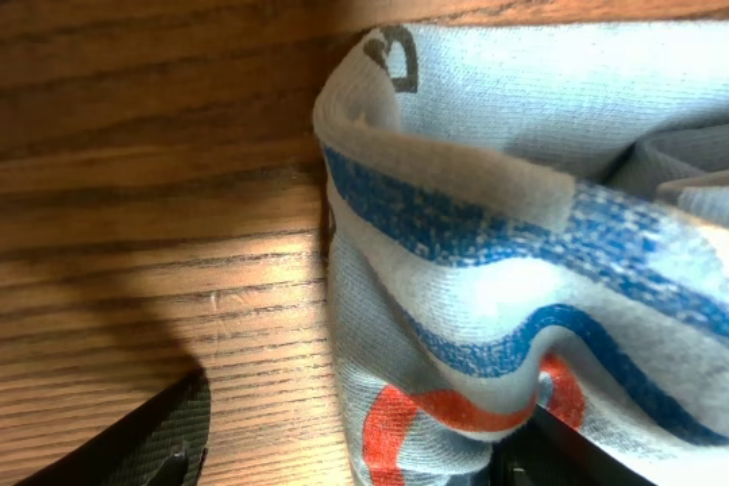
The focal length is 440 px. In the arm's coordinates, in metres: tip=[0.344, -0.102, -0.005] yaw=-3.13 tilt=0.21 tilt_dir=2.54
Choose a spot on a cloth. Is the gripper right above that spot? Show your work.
Cloth: at (539, 289)
Spot straight below the gripper: (342, 399)
Error right in the image ~ 0.023 m
Error up in the image ~ 0.045 m
Image right, in the arm's axes = (cos(yaw), sin(yaw)) = (cos(-3.13), sin(-3.13)) = (-1.000, -0.012)
Image up, in the arm's axes = (-sin(yaw), cos(yaw)) = (0.012, -1.000)
Move = error right * image right + error up * image up = 0.023 * (-1.000, -0.012) + 0.045 * (0.012, -1.000) = (-0.022, -0.045) m
New position = tip + move = (0.344, -0.102) + (-0.022, -0.045) = (0.322, -0.147) m
Length of the move = sqrt((-0.022)**2 + (-0.045)**2) = 0.050 m
Lined up (within 0.02 m)? 0.050 >= 0.02, so no
